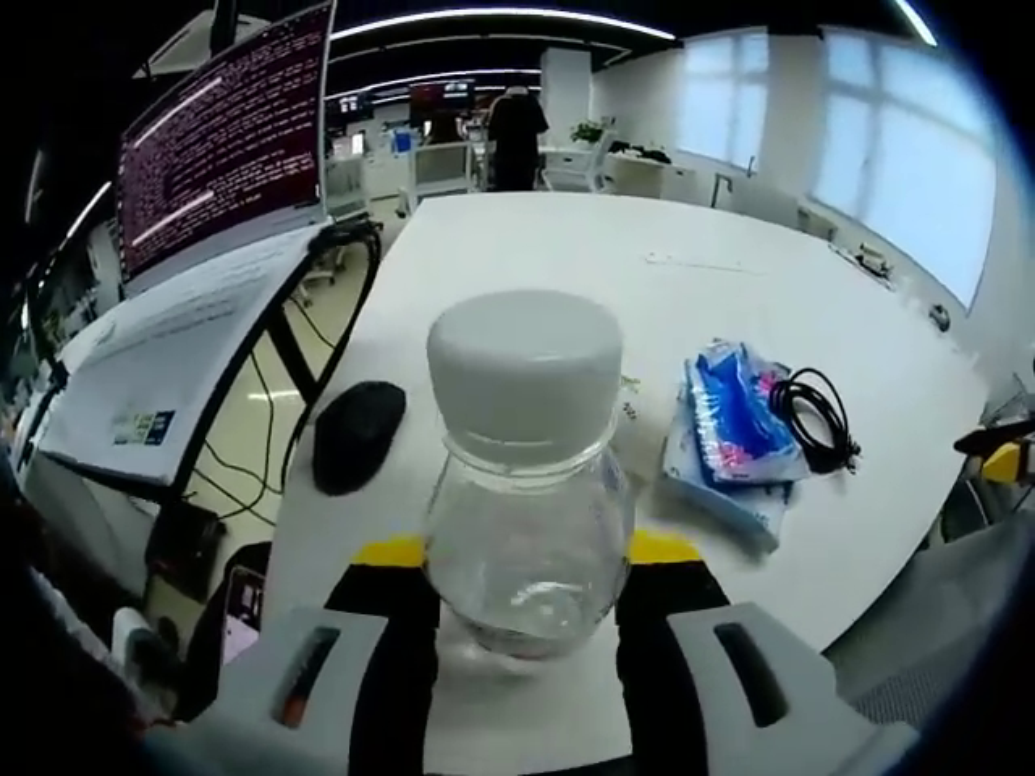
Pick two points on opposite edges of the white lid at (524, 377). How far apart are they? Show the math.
Actual size: about 3.4 cm
Edge pixels: (524, 291), (524, 466)
Apparent size = 466 - 291 = 175 px
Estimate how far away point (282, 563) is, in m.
0.165
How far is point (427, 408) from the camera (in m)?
0.278
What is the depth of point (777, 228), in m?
0.989
